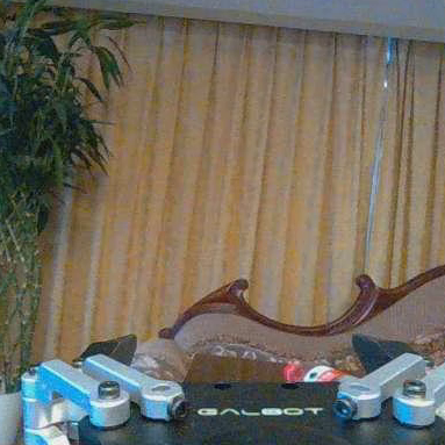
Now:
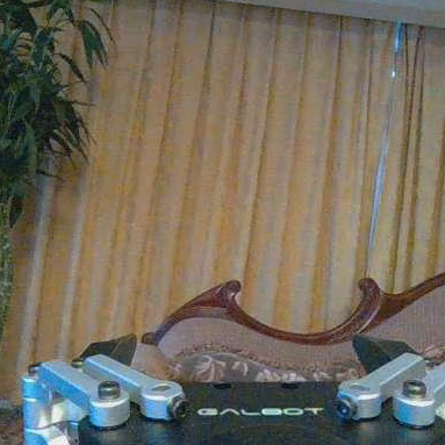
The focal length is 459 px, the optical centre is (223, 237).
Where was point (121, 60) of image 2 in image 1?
[134, 81]
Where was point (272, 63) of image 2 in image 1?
[273, 78]
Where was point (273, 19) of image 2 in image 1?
[272, 37]
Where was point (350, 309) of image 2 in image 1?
[348, 303]
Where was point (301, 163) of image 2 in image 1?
[302, 170]
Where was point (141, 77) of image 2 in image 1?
[152, 94]
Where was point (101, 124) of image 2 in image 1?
[117, 140]
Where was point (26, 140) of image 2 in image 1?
[52, 156]
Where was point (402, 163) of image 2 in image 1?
[396, 167]
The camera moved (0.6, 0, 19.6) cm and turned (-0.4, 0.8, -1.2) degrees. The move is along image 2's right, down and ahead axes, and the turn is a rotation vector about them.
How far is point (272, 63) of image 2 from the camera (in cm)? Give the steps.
In image 1: (273, 78)
Lens distortion: small
Without the rotation = (273, 78) rotated by (0.4, -0.8, 1.2) degrees = (270, 76)
Parallax in y = 76 - 63 = 13 px
Pixels from centre = 76 - 237 = -161 px
Depth = (focal length × move down - pixels from centre × move ahead) / parallax = (459 × 0 - (-161) × 19.6) / 13 = (0 - (-3155.6)) / 13 = 3155.6 / 13 = 242.7 cm
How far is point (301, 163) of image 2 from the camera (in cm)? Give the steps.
In image 1: (302, 170)
Lens distortion: small
Without the rotation = (302, 170) rotated by (0.4, -0.8, 1.2) degrees = (297, 168)
Parallax in y = 168 - 163 = 5 px, too small to triangulate
Estimated depth ≈ 239.4 cm
